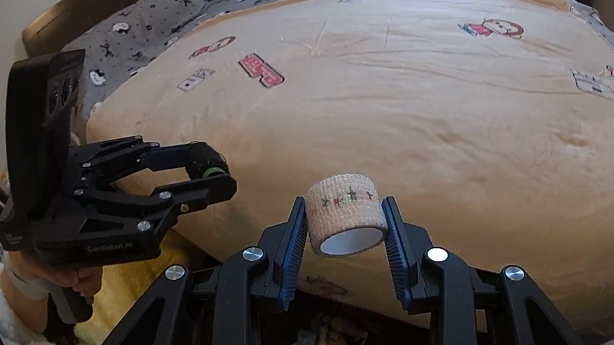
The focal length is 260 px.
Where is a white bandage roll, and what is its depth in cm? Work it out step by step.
Location: (345, 217)
Edges: (306, 222), (382, 207)
Apparent span = √((382 − 306)² + (222 − 207)²) = 77 px
True span ≈ 3.2 cm
Depth = focal length × true span / apparent span = 260 × 3.2 / 77 = 10.8 cm
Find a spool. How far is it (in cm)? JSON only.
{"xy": [206, 162], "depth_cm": 15.6}
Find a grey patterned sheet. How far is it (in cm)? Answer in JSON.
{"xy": [142, 31], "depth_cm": 77.0}
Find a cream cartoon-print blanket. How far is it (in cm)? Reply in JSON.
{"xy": [429, 117], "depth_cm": 22.0}
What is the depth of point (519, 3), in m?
0.448
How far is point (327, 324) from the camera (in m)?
0.458
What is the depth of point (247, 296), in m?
0.057
